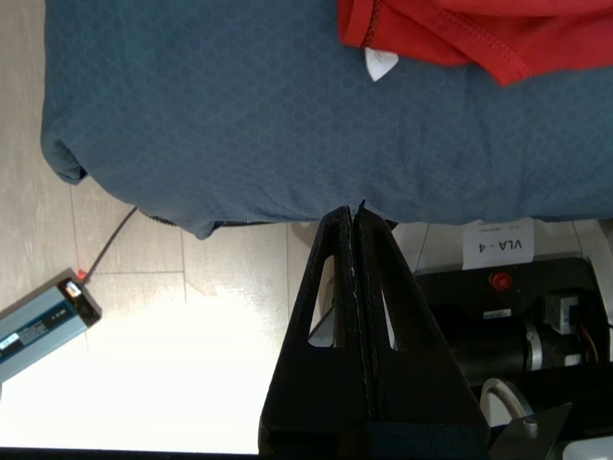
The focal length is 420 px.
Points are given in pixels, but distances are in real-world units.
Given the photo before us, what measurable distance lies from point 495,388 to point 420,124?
0.311 meters

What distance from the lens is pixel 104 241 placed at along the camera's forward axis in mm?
804

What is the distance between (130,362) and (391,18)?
33.86 inches

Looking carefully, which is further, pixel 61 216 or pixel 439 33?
pixel 61 216

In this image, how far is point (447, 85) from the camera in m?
0.216

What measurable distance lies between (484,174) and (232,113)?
0.515 ft

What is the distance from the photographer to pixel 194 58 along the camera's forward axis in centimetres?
21.1

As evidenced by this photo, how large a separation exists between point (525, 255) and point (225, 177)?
475 mm

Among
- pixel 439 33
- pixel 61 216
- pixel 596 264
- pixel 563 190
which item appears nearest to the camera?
pixel 439 33

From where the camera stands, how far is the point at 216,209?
0.285 meters

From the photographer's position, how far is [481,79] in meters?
0.214

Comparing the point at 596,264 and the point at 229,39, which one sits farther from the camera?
the point at 596,264

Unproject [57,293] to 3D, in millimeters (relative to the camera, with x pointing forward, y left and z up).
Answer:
(804, 479, -123)

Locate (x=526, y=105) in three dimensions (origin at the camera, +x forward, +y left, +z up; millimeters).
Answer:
(223, -120, 68)

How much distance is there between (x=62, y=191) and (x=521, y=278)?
2.620 feet

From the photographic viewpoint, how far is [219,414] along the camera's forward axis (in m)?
0.886

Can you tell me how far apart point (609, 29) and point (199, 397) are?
0.897 metres

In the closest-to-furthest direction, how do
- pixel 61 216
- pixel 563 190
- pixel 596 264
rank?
pixel 563 190 → pixel 596 264 → pixel 61 216

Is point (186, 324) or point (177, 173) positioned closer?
point (177, 173)

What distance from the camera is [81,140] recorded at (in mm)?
248

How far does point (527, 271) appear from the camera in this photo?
0.568 metres

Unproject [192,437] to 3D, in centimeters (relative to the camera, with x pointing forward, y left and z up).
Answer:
(89.9, 24.8, -45.4)

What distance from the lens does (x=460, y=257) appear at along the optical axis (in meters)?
0.566
